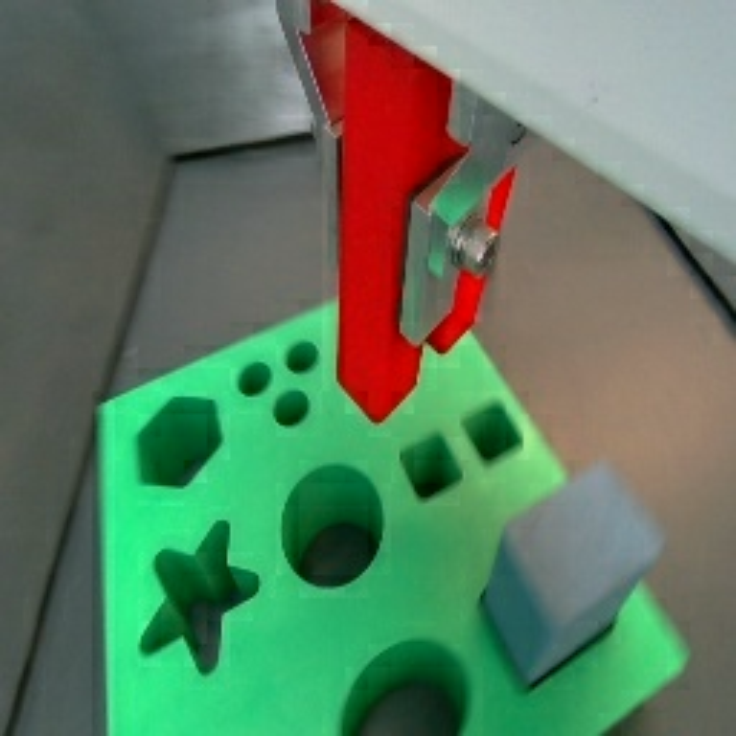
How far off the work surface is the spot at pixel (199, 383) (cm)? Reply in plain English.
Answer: It's 4.9 cm up.
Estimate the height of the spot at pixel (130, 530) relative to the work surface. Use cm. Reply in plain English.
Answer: Its height is 4.9 cm.
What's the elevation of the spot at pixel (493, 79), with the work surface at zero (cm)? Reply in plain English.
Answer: Its height is 22.4 cm.
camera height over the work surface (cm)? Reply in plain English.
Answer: It's 25.6 cm up.
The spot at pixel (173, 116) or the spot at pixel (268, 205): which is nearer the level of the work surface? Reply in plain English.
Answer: It's the spot at pixel (268, 205).
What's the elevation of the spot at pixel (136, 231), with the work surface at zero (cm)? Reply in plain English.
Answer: Its height is 1.6 cm.
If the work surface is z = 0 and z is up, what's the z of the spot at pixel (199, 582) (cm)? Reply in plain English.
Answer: It's 2.4 cm up.
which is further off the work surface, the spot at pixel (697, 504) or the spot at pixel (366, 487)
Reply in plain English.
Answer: The spot at pixel (366, 487) is higher.
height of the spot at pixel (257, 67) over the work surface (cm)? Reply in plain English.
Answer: It's 5.6 cm up.
